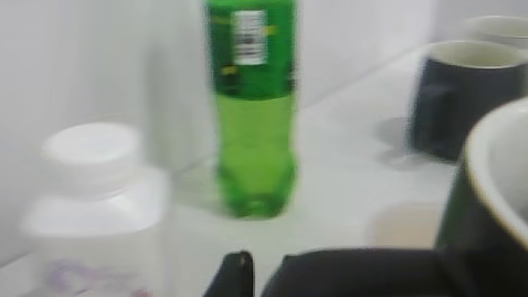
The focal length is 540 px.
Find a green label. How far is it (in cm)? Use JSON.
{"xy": [251, 22], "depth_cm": 32.4}
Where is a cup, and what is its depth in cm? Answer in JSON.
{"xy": [470, 77], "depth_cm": 42.3}
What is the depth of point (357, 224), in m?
0.38
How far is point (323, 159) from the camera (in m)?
0.47
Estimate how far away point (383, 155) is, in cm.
47.3
